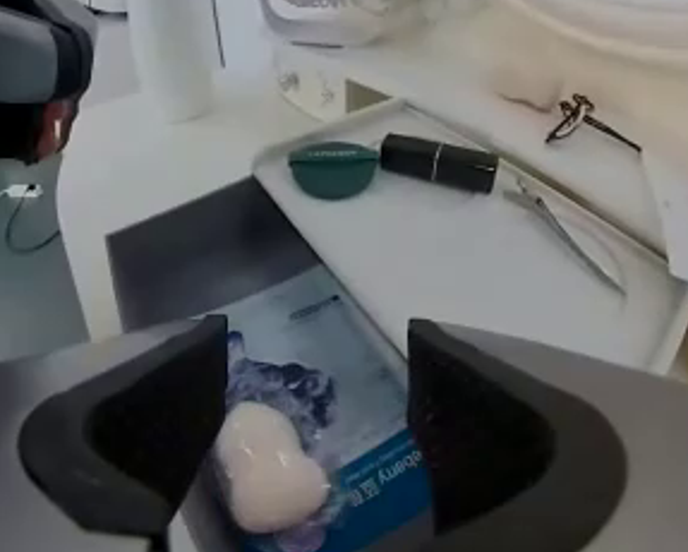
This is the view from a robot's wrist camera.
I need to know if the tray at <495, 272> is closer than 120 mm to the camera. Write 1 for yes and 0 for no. 0
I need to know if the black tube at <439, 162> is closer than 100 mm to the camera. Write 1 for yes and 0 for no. 0
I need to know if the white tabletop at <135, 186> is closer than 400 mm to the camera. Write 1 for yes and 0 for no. 1
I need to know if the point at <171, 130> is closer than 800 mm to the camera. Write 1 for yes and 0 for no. 1
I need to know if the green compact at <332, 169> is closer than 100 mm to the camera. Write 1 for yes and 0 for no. 0
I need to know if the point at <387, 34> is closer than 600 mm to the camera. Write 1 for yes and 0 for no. 1
